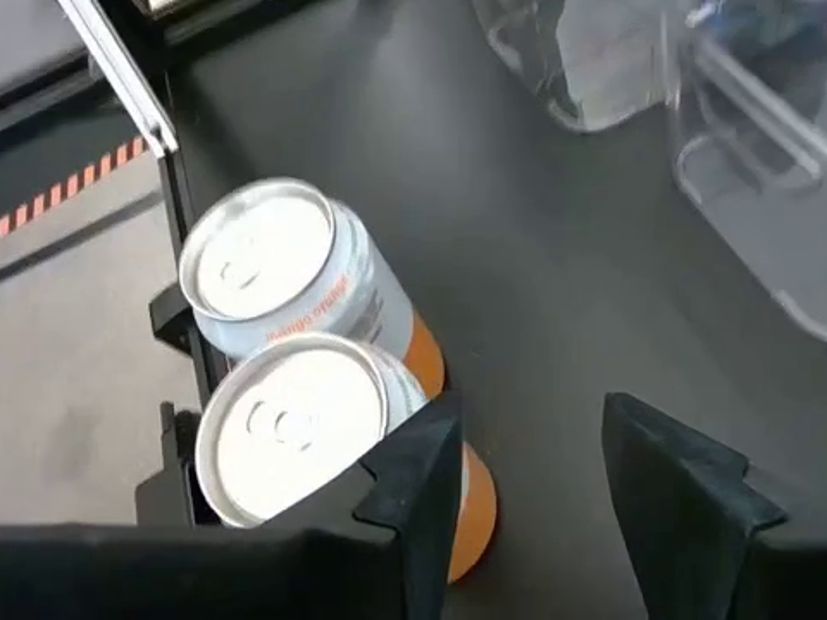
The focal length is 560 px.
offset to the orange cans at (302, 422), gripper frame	left 6.0 cm / down 2.6 cm / forward 3.6 cm
